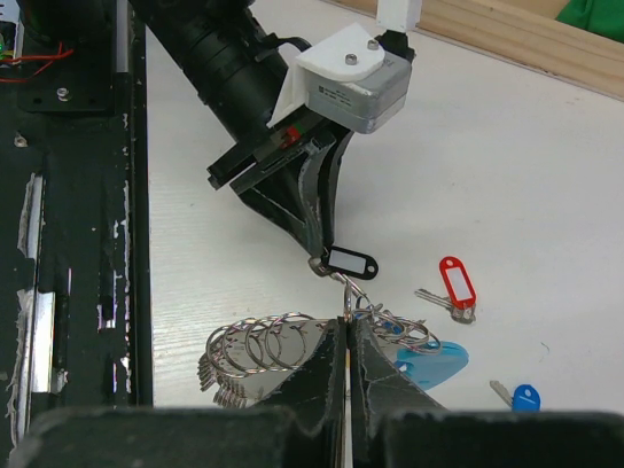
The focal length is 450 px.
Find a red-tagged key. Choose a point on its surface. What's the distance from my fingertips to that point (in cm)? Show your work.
Where the fingertips would meet: pixel (349, 327), depth ≈ 14.9 cm
Red-tagged key: pixel (453, 272), depth ≈ 38.0 cm
Ahead = object depth - fingertip depth = 38.0 - 14.9 = 23.1 cm
Right of the fingertips ≈ 8.5 cm
Down from the fingertips ≈ -2.1 cm
Total distance = √(ahead² + right² + down²) = √(23.1² + 8.5² + (-2.1)²) = 24.7 cm
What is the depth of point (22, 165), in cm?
33.9
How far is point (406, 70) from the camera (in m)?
0.21
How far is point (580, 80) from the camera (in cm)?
50.7
